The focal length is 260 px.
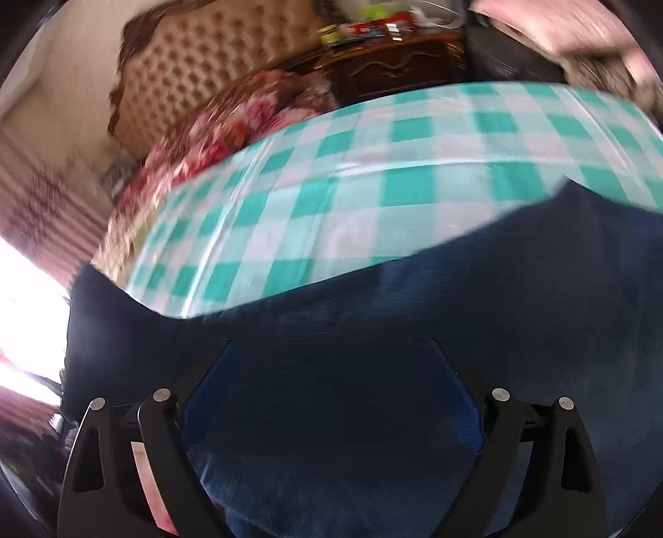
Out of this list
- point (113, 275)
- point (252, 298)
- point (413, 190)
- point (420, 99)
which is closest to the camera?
point (413, 190)

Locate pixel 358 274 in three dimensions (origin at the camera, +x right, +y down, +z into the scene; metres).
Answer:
(0.020, 0.001, 0.205)

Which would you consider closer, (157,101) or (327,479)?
(327,479)

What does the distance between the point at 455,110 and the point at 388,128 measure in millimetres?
102

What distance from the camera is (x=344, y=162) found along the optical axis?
0.305m

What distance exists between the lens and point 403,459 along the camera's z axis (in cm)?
12.5

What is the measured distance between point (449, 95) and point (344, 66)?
2.230 ft

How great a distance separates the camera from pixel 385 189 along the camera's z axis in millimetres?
252

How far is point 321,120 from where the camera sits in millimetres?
404

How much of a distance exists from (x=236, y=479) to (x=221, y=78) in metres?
1.738

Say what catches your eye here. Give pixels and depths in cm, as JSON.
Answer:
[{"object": "dark wooden nightstand", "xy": [394, 70], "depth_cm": 69.7}]

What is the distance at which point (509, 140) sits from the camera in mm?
207

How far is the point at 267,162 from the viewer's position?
41.2 centimetres

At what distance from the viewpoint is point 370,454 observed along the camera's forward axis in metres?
0.136

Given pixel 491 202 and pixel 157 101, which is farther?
pixel 157 101

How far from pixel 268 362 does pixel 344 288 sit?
3.62 inches

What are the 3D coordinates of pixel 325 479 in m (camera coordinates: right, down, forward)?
(-0.005, 0.146, 0.137)

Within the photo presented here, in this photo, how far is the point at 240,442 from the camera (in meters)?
0.179
